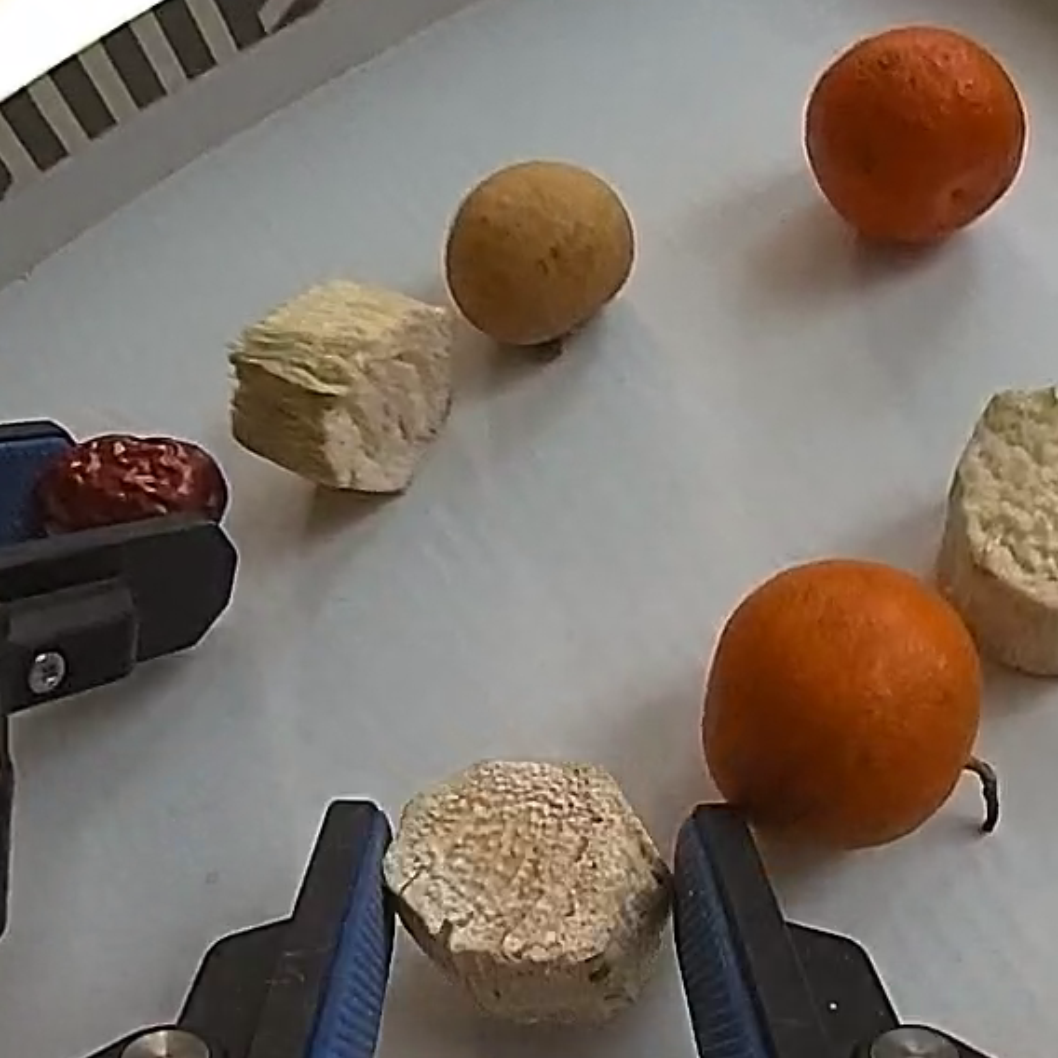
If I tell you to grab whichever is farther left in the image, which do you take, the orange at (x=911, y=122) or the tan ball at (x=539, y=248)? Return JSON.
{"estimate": "the tan ball"}

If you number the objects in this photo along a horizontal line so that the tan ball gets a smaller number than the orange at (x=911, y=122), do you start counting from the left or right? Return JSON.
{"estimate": "left"}

